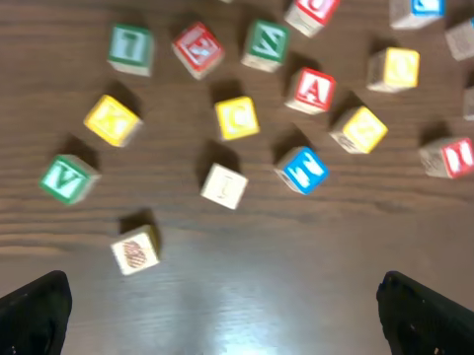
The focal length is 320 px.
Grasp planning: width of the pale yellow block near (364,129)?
It measures about 3 cm.
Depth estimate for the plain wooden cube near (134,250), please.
That's 26 cm.
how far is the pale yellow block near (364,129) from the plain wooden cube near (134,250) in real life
~22 cm
